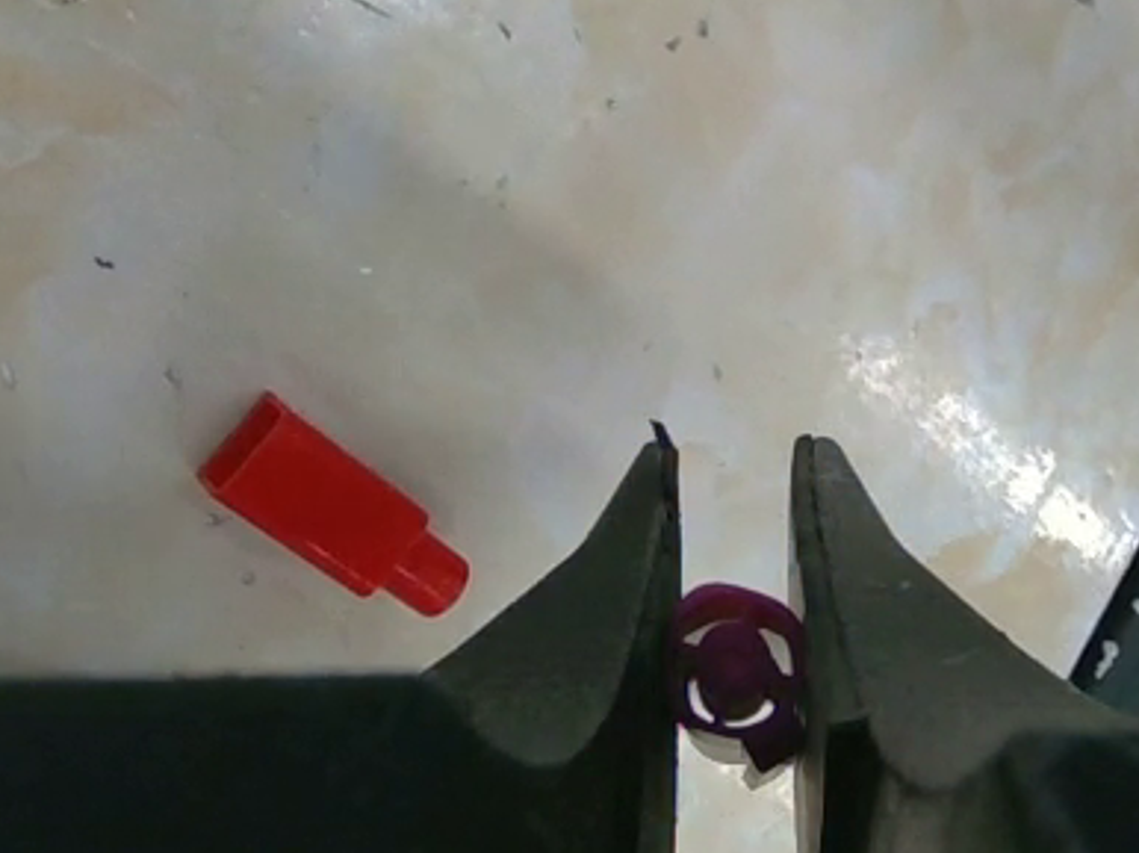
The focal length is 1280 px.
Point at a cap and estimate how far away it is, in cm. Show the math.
Location: (287, 479)
Edge pixels: (309, 559), (375, 472)
Size in pixels = sqrt((375 - 309)^2 + (559 - 472)^2) = 109 px
True size ≈ 1.3 cm
Distance = focal length * true size / size in pixels = 1280 * 1.3 / 109 = 15.3 cm
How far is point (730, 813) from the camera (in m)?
0.21
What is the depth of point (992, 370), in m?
0.22
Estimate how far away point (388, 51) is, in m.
0.16
